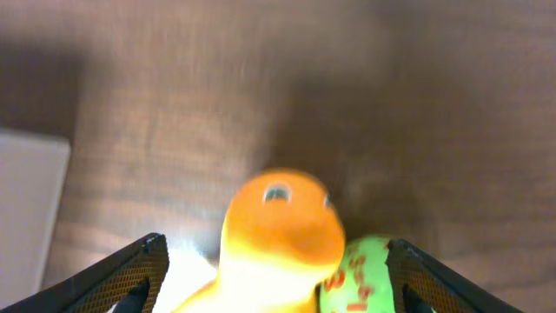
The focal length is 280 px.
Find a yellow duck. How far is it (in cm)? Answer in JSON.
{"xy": [282, 243], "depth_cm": 12.2}
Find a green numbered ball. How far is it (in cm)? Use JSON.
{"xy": [356, 291], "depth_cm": 12.9}
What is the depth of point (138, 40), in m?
0.197
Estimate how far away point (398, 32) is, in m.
0.197
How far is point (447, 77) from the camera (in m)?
0.194
